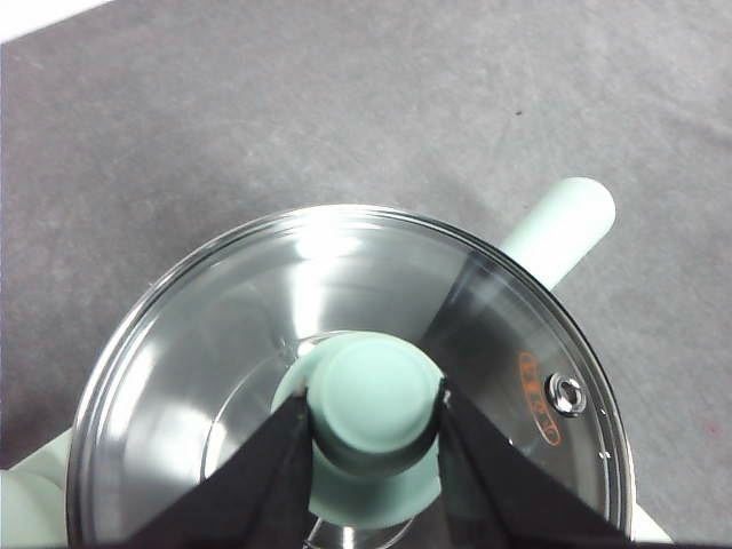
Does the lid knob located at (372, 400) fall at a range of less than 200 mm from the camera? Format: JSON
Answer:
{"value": true}
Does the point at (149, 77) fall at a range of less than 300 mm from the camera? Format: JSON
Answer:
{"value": false}
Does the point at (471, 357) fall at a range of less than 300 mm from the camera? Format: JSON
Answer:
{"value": true}
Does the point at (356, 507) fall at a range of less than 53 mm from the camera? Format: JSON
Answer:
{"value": false}
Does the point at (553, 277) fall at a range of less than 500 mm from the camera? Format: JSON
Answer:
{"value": true}
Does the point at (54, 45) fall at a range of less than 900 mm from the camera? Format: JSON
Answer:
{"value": true}
